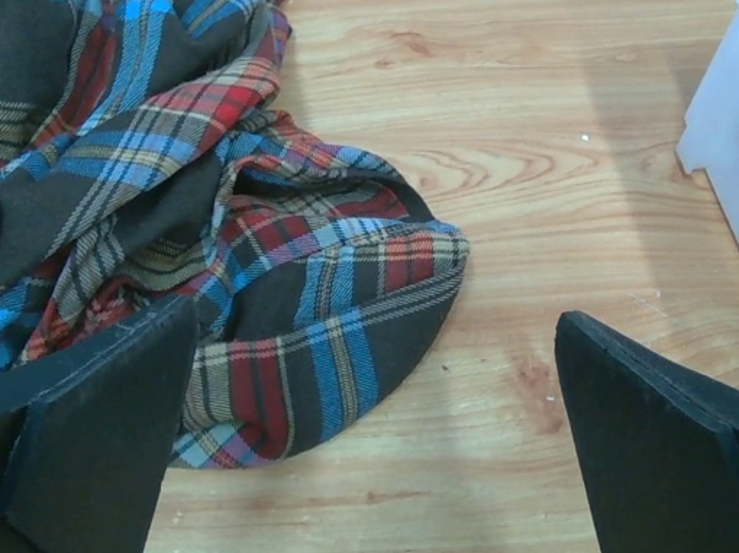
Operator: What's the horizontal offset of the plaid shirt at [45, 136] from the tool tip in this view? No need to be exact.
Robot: left: 12 cm
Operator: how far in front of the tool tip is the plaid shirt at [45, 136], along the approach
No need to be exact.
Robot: 9 cm
